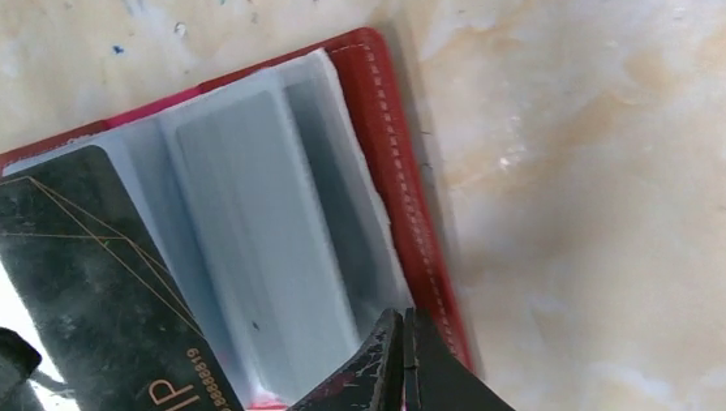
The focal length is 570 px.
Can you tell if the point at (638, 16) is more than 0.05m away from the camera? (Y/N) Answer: Y
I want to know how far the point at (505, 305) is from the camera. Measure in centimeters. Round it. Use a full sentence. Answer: In camera coordinates, the point at (505, 305) has a depth of 15cm.
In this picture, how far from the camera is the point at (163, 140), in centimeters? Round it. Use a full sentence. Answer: The camera sees the point at (163, 140) at a depth of 18cm.
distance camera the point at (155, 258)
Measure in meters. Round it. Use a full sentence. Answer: In camera coordinates, the point at (155, 258) has a depth of 0.15m.
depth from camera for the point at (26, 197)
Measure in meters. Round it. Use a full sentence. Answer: Along the camera's viewing axis, the point at (26, 197) is 0.14m out.
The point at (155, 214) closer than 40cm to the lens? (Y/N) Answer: Y
